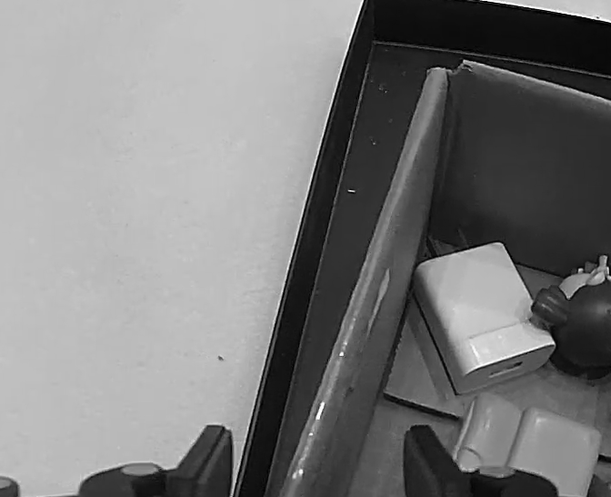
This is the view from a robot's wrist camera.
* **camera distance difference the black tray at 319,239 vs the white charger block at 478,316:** 4.5 centimetres
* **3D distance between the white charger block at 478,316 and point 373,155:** 10.5 centimetres
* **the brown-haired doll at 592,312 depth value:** 22.0 centimetres
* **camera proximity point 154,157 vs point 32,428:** point 32,428
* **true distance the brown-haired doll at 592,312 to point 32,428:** 22.2 centimetres
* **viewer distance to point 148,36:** 37.9 centimetres
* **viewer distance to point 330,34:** 36.7 centimetres
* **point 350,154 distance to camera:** 30.9 centimetres
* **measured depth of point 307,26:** 37.2 centimetres
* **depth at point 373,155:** 30.8 centimetres
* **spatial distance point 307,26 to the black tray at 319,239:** 15.6 centimetres
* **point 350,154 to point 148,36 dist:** 15.6 centimetres
